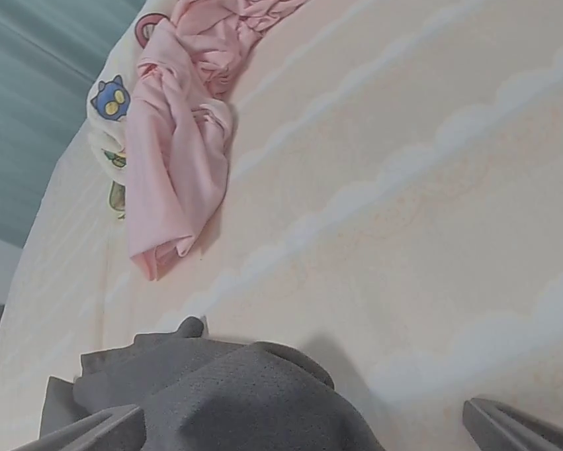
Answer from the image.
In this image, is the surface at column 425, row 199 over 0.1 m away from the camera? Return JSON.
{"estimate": true}
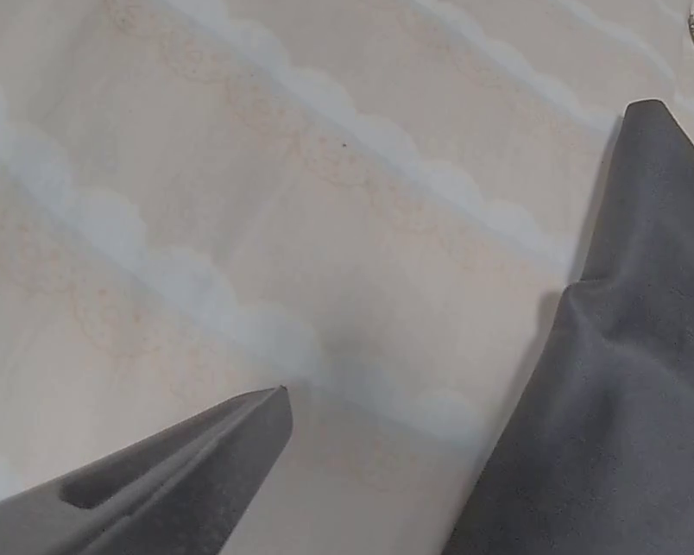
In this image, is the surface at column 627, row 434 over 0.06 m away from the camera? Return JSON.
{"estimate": true}
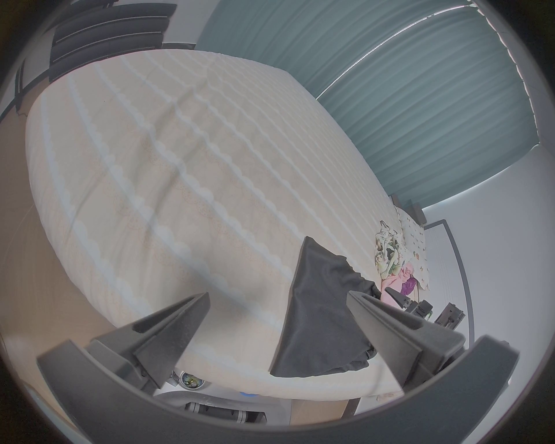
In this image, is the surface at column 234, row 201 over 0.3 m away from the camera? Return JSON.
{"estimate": false}
